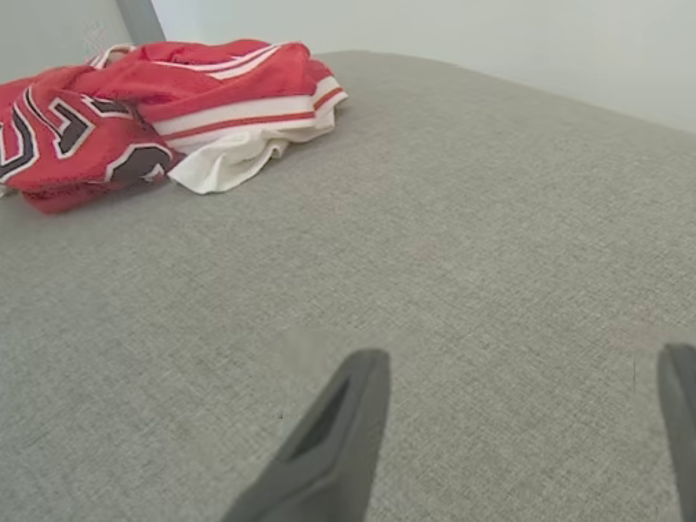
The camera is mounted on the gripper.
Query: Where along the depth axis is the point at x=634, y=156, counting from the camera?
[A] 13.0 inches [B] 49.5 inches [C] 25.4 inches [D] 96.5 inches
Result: A
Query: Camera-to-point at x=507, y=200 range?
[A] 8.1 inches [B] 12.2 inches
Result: B
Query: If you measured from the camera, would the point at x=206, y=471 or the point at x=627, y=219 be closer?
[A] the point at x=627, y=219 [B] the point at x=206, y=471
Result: B
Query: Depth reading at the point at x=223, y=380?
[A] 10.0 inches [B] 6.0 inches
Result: A
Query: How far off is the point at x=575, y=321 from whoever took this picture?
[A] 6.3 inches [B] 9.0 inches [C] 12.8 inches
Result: B
